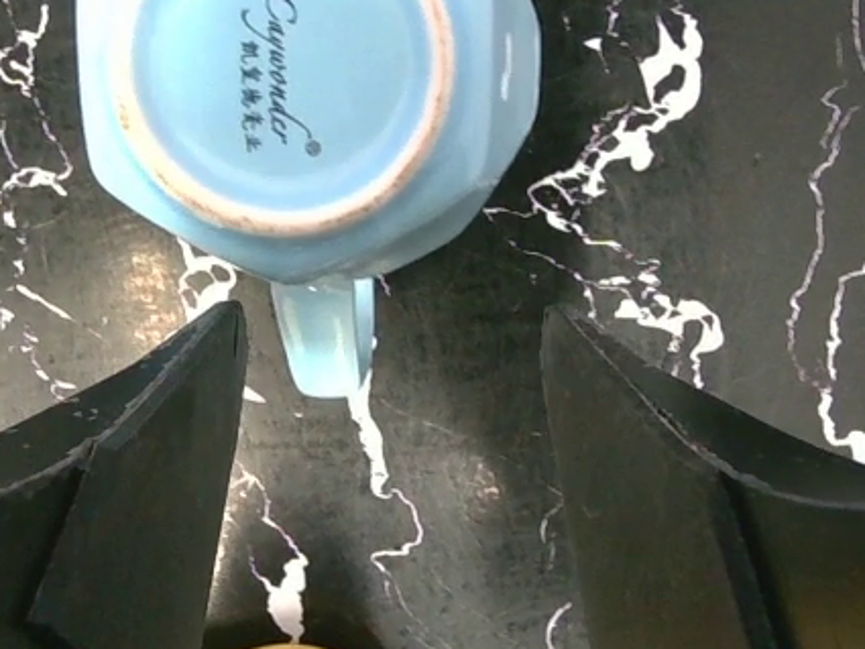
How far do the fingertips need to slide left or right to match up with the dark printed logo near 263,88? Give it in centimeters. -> left by 1.7cm
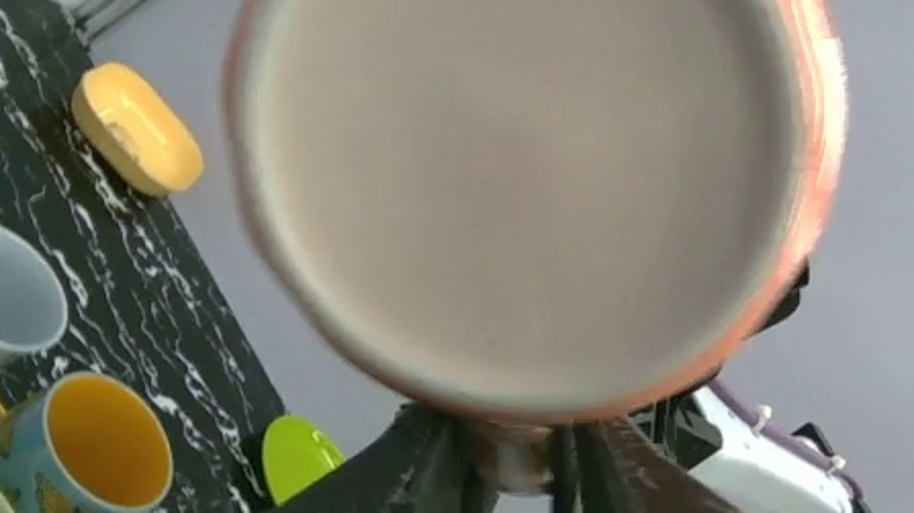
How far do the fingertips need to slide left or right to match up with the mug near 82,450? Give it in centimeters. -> left by 26.6cm
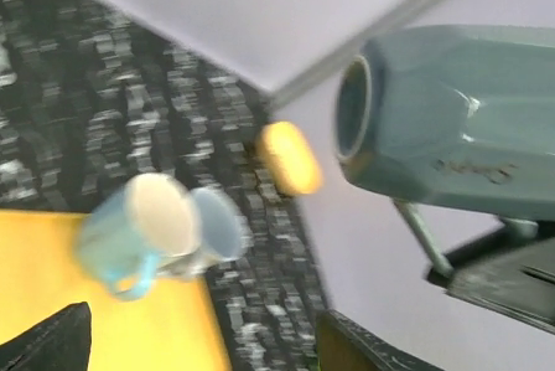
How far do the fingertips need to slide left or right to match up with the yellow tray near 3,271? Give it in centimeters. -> left by 18.4cm
